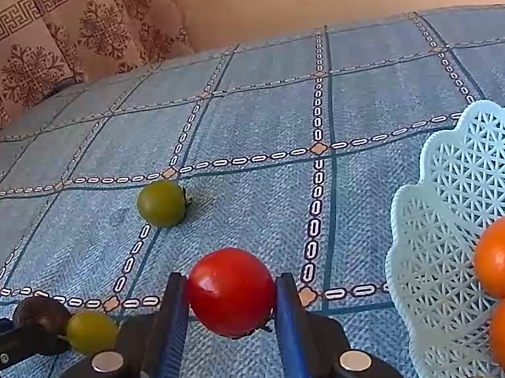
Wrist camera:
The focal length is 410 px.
Scanning the photo from top to bottom, do you reach the red tomato at (230,283) after the green fruit at (160,201)?
Yes
Reading the picture as a north-up map, is the green fruit at (160,201) further south than the red tomato at (230,283)?
No
